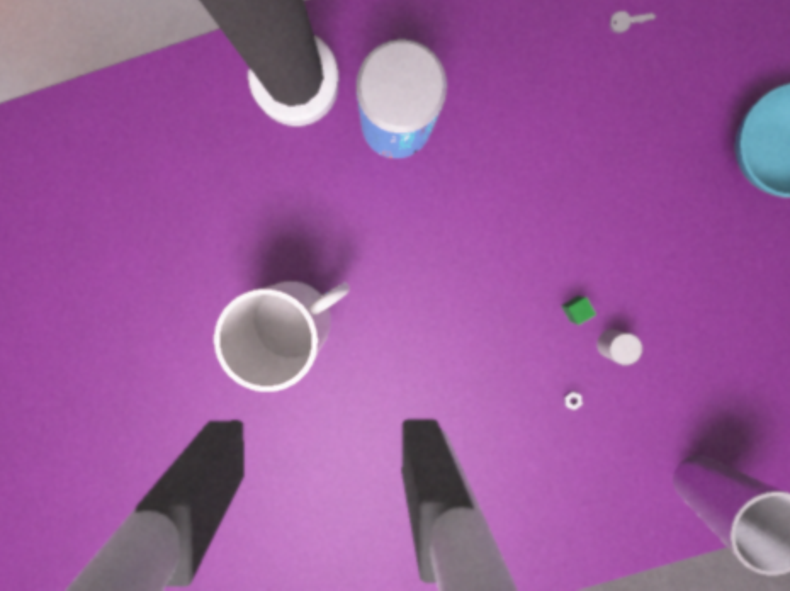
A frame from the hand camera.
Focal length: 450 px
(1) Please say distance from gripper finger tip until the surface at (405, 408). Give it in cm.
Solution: About 39.0cm straight-line.
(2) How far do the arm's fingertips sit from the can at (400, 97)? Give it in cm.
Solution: The fingertips are 31.6cm from the can at (400, 97).
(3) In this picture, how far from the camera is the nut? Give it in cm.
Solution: That's 49.0cm.
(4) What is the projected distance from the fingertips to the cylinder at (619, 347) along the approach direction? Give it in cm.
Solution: Something like 32.7cm.
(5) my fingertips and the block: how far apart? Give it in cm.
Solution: 41.2cm from the fingertips.
